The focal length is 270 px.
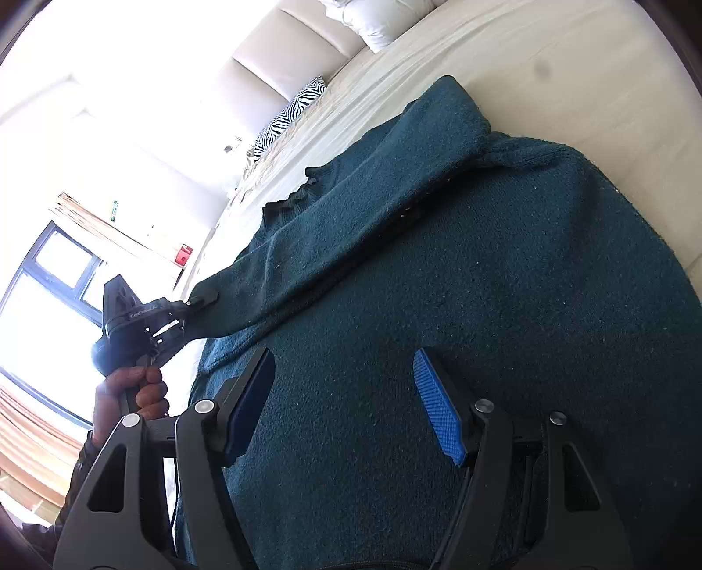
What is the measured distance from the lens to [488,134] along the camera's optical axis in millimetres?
136

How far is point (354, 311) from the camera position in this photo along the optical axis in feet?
0.567

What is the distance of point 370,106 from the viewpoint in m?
0.410

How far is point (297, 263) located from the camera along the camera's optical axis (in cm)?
23.4

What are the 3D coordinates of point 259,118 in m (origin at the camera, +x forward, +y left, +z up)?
(1.522, 0.555, 1.079)

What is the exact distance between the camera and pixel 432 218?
0.157 m

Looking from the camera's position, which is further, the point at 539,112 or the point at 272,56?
the point at 272,56

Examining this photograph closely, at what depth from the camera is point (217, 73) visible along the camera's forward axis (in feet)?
4.440

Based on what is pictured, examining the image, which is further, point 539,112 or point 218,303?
point 218,303

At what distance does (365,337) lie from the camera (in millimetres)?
155

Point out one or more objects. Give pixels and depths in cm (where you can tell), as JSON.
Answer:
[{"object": "sweater", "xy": [482, 285], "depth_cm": 11.3}, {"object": "window", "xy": [48, 280]}]

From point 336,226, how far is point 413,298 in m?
0.101

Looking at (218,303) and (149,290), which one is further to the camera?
(149,290)

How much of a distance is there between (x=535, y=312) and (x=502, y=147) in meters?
0.101

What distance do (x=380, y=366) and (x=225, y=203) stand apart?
2.446 metres

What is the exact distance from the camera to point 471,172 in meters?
0.146

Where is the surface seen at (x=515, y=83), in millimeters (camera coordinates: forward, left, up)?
(153, -154, 173)

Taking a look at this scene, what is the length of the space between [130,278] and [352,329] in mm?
2862
